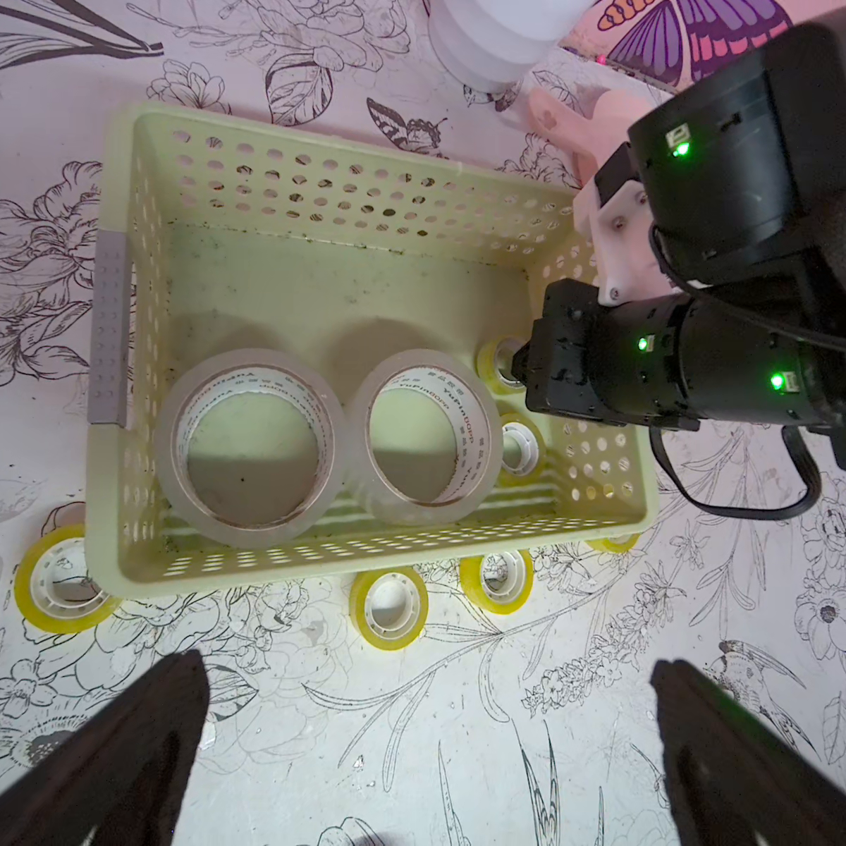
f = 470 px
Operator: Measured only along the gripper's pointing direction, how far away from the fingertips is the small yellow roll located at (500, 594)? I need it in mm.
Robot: roughly 172 millimetres
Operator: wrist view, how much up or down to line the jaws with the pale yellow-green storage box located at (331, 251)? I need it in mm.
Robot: 34 millimetres up
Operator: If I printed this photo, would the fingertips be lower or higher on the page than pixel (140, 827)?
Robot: higher
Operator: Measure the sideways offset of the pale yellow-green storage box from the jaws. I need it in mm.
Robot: 69 millimetres to the left
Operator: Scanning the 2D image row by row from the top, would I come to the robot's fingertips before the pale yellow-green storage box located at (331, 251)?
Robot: no
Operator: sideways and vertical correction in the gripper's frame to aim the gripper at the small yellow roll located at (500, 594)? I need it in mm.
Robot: 48 millimetres to the right; 158 millimetres down
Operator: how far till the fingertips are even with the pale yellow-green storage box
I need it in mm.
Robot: roughly 283 millimetres
